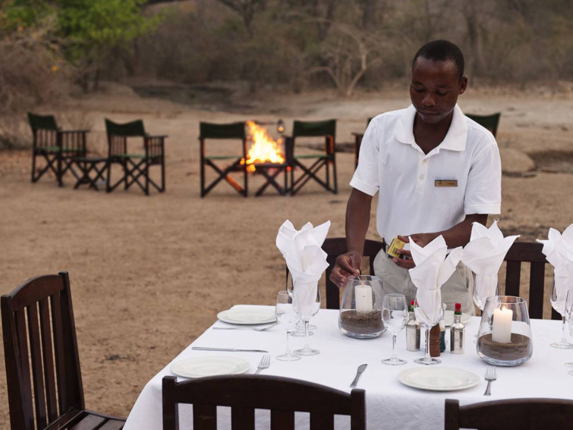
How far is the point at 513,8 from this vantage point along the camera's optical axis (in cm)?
3819

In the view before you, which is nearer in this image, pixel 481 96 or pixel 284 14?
pixel 481 96

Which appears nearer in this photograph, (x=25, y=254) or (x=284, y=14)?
(x=25, y=254)

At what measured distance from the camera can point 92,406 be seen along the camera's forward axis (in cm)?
473

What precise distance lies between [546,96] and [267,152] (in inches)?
632

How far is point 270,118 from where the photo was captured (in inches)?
1037

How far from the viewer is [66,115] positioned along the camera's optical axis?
17778mm

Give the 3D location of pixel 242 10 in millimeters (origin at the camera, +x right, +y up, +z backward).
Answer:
(-1955, 9174, -37294)

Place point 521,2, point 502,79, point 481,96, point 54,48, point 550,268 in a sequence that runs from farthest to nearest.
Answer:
1. point 521,2
2. point 502,79
3. point 481,96
4. point 54,48
5. point 550,268

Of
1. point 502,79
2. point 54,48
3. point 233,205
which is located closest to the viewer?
point 233,205

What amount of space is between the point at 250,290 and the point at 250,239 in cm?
221

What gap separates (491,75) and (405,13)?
707 centimetres

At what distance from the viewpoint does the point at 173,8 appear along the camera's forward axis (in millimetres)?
43504

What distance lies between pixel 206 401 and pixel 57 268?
253 inches

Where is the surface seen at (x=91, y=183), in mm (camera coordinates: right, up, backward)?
(-3106, 503, -13276)

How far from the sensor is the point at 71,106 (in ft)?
76.8

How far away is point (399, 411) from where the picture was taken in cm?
235

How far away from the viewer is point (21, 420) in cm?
283

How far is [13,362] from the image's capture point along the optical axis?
9.26 ft

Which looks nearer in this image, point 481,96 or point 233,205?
point 233,205

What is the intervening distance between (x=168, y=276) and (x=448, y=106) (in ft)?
16.3

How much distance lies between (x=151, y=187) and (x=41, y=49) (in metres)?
5.82

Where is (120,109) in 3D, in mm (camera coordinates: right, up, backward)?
(-5786, 3683, -28988)
